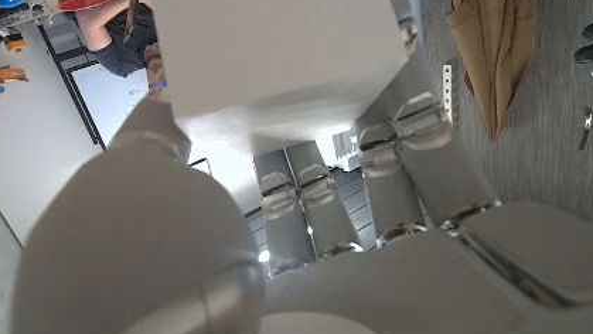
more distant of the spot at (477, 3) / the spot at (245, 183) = The spot at (245, 183)
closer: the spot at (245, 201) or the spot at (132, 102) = The spot at (132, 102)
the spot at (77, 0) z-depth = 83 centimeters
